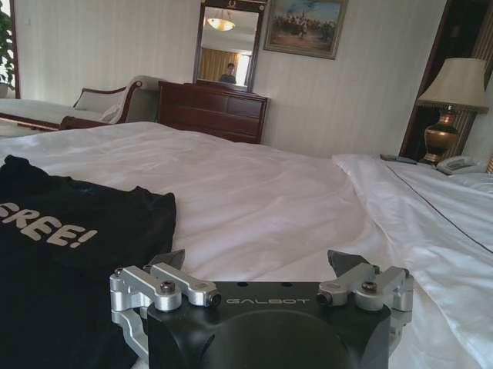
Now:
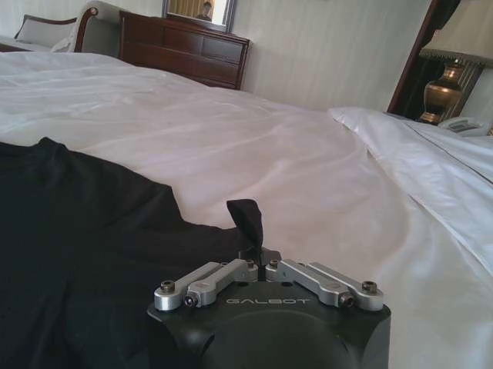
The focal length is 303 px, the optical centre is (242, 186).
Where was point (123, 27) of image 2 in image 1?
[161, 94]
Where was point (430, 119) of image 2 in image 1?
[433, 159]
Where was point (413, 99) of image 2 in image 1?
[423, 141]
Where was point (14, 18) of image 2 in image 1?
[72, 89]
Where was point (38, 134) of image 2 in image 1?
[131, 184]
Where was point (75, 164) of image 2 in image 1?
[156, 199]
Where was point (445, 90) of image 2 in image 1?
[442, 133]
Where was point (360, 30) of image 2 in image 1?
[366, 83]
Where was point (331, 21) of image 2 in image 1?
[340, 77]
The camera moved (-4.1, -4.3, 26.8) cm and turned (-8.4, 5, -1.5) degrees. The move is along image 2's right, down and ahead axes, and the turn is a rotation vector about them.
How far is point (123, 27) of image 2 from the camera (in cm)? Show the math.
In image 1: (161, 94)
Lens distortion: small
With the camera's turn undone = (161, 94) rotated by (8.4, -5, 1.5) degrees = (129, 37)
Parallax in y = 37 - 27 = 10 px
Pixels from centre = 37 - 186 = -149 px
Depth = (focal length * move down - pixels from centre * move ahead) / parallax = (303 * (-4.3) - (-149) * 26.8) / 10 = (-1302.9 - (-3993.2)) / 10 = 2690.3 / 10 = 269.0 cm
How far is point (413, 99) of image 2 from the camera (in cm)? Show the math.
In image 1: (423, 141)
Lens distortion: small
With the camera's turn undone = (423, 141) rotated by (8.4, -5, 1.5) degrees = (395, 102)
Parallax in x = 395 - 413 = -18 px
Pixels from centre = 395 - 242 = 153 px
Depth = (focal length * move right - pixels from centre * move ahead) / parallax = (303 * (-4.1) - 153 * 26.8) / (-18) = (-1242.3 - 4100.4) / (-18) = -5342.7 / (-18) = 296.8 cm
